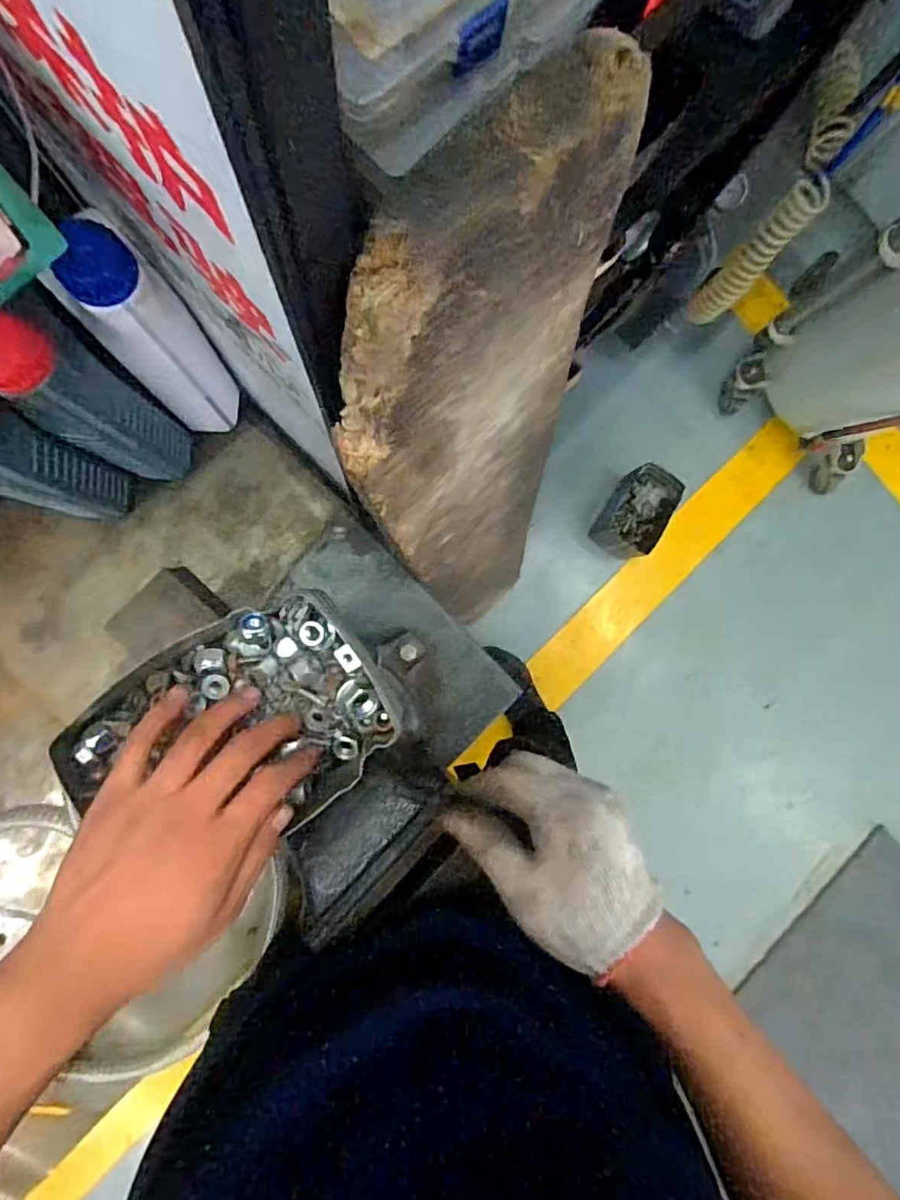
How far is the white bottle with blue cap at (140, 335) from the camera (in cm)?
47.9
